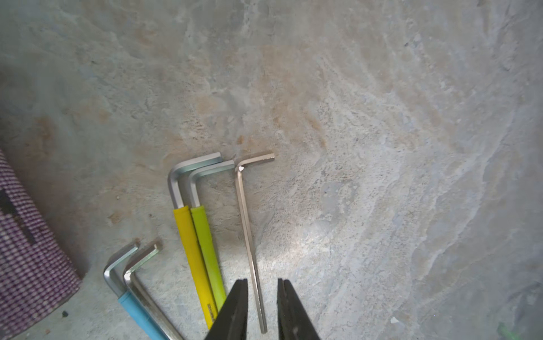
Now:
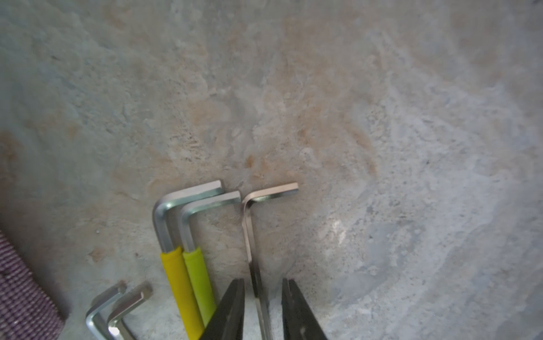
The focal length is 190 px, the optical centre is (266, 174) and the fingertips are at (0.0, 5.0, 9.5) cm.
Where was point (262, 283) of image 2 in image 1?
[250, 233]
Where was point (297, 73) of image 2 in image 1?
[271, 80]
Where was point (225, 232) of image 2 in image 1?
[222, 193]
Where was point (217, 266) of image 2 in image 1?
[216, 221]
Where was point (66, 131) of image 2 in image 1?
[97, 117]
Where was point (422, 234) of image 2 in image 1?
[358, 189]
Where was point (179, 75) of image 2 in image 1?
[190, 78]
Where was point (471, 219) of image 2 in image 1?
[387, 177]
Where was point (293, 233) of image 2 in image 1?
[272, 192]
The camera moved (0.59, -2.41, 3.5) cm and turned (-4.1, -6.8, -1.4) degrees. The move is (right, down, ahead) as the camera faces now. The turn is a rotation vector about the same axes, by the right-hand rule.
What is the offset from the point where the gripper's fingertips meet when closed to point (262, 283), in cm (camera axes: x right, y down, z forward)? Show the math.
Match in image 1: (250, 233)
Lens distortion: small
Corrected for the turn = (250, 233) rotated by (4.1, 6.8, 1.4) degrees = (271, 218)
Shift in y = 218 - 283 = -65 px
Pixels from centre = 218 - 174 = 44 px
Depth = (focal length × move down - pixels from centre × move ahead) / shift = (190 × (-2.41) - 44 × 3.5) / (-65) = (-457.9 - 154) / (-65) = -611.9 / (-65) = 9.4 cm
Right of the camera ≈ -0.2 cm
Down from the camera ≈ 5.0 cm
Offset = (right, down, depth) - fingertips = (-0.2, 5.0, 9.4) - (0.0, 5.0, 9.5) = (-0.2, 0.0, -0.1) cm
Between the fingers? yes
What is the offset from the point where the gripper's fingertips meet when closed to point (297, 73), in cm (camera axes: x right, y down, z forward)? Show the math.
Match in image 1: (271, 80)
Lens distortion: small, but non-square pixels can throw off triangulation
Depth ≈ 7.9 cm
Right of the camera ≈ 1.3 cm
Down from the camera ≈ -3.9 cm
Offset = (right, down, depth) - fingertips = (1.3, -3.9, 7.9) - (0.0, 5.0, 9.5) = (1.3, -8.9, -1.6) cm
Between the fingers? no
